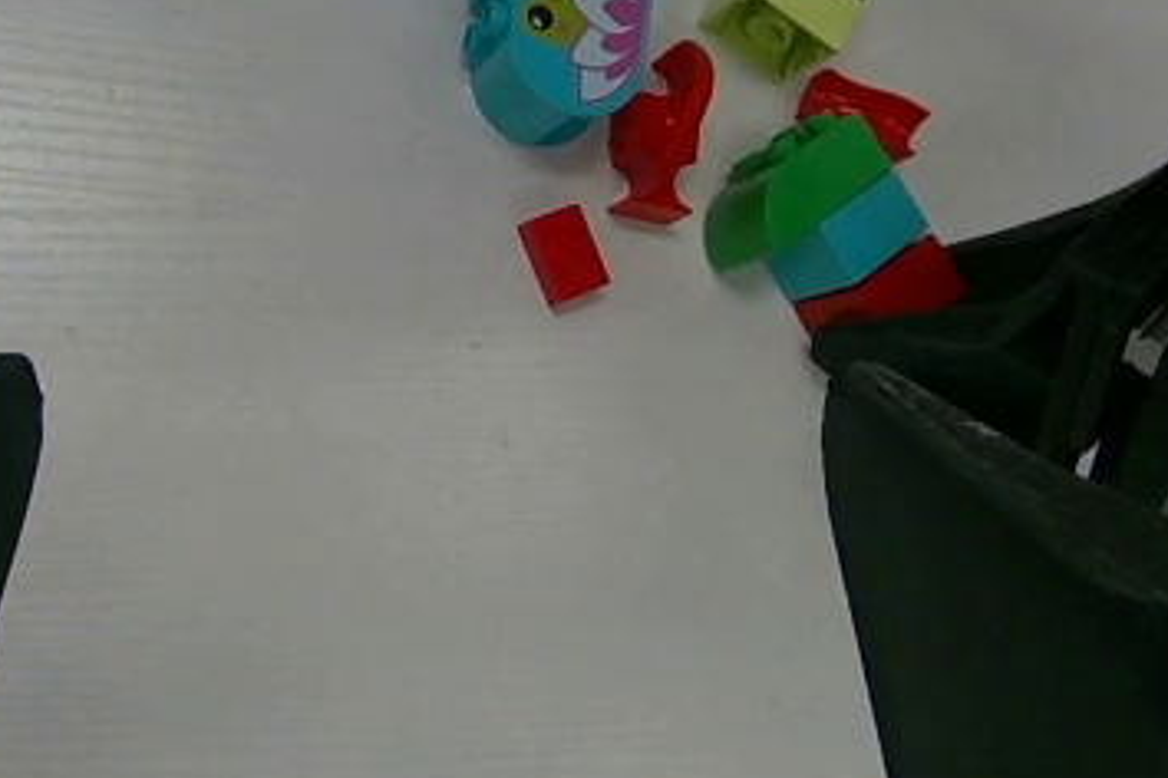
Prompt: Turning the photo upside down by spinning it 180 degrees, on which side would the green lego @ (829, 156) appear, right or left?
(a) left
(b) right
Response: a

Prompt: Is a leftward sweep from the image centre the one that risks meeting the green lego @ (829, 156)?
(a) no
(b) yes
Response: a

